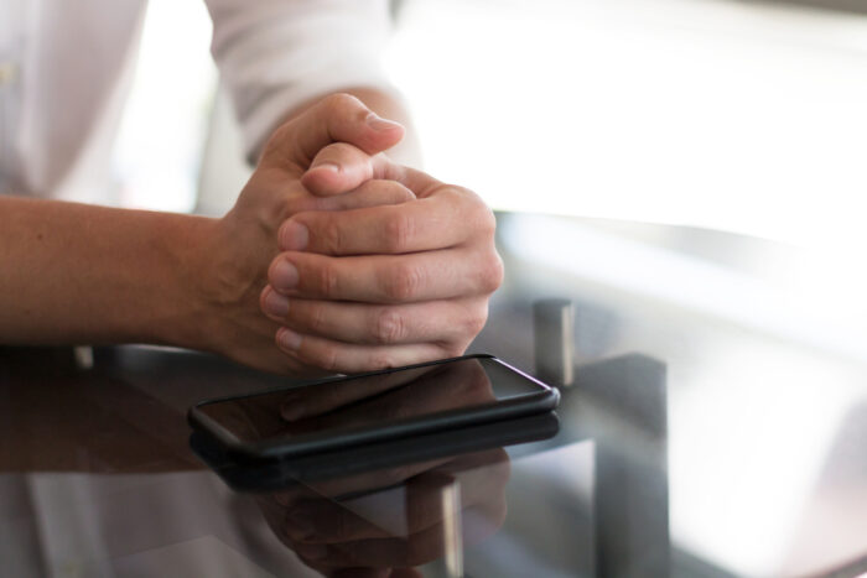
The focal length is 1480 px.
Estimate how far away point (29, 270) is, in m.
0.715
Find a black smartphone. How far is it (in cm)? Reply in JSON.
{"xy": [370, 407], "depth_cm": 55.8}
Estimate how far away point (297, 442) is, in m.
0.525
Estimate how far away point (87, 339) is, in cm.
70.0
